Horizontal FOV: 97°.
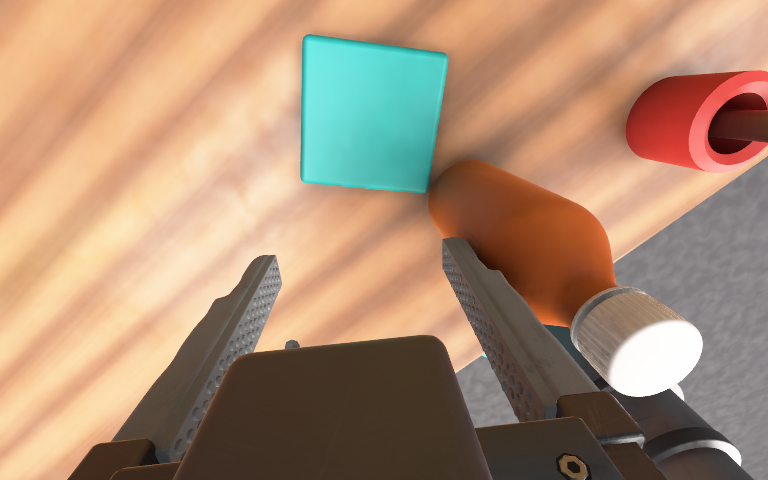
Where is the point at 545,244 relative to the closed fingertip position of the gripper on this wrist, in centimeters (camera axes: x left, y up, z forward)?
(-7.3, 0.9, -3.8)

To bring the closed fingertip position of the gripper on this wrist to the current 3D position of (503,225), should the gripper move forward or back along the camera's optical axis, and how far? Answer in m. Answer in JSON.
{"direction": "back", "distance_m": 0.026}

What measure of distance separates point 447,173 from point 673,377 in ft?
0.530

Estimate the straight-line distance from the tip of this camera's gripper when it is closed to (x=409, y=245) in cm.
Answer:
10.1

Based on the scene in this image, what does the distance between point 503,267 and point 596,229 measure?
4.0 centimetres

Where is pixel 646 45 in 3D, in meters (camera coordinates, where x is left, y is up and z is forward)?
(-0.172, 0.127, 0.221)

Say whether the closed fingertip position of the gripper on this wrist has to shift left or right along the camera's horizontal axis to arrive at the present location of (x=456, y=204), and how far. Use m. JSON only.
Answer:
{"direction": "right", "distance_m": 0.052}

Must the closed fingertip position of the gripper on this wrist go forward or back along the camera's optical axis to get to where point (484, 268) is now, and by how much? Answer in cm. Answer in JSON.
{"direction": "back", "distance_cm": 3.5}

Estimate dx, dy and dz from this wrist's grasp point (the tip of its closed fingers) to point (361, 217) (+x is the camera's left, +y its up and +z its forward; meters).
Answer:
(0.006, 0.027, 0.084)

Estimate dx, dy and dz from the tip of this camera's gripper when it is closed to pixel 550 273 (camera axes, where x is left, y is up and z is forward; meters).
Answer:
(-0.073, -0.002, -0.043)

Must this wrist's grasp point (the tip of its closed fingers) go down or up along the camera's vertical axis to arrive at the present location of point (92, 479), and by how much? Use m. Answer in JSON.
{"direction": "down", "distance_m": 0.034}

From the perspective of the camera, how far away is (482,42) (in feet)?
0.700

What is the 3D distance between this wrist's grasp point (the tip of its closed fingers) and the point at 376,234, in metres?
0.091

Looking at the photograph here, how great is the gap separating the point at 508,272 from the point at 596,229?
0.128 feet

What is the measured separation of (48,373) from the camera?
28.4 centimetres

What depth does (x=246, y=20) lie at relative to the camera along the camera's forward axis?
0.655ft

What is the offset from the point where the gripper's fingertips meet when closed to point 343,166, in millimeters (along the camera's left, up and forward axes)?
(16, 60, 60)

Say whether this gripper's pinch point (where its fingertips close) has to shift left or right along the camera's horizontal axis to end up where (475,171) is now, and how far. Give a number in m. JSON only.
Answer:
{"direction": "right", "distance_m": 0.067}

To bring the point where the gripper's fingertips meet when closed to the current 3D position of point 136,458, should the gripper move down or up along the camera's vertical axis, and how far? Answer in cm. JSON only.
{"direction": "down", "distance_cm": 3.3}

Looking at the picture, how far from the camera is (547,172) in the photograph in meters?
0.249
